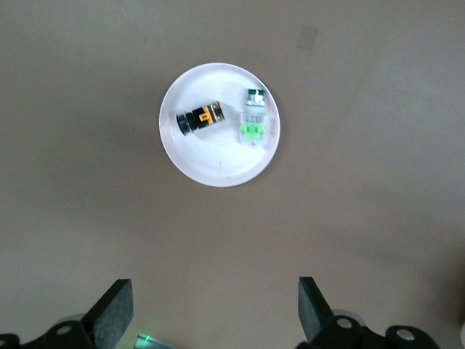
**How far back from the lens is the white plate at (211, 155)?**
0.457 m

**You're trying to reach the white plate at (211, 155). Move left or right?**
Left

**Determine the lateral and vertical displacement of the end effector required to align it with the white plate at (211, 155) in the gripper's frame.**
Left by 0.029 m, up by 0.071 m

